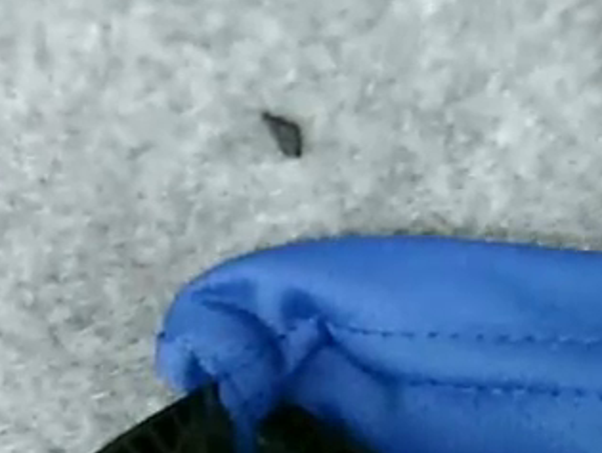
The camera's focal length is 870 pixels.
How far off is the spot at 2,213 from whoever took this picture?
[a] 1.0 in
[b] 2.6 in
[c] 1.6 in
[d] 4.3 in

[d] 4.3 in

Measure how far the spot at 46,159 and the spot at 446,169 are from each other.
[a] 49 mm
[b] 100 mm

[a] 49 mm

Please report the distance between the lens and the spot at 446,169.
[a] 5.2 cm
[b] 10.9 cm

[b] 10.9 cm

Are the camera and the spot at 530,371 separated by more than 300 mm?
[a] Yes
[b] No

[b] No

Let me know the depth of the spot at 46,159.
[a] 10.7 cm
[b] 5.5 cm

[a] 10.7 cm

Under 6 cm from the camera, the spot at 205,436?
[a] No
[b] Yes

[a] No

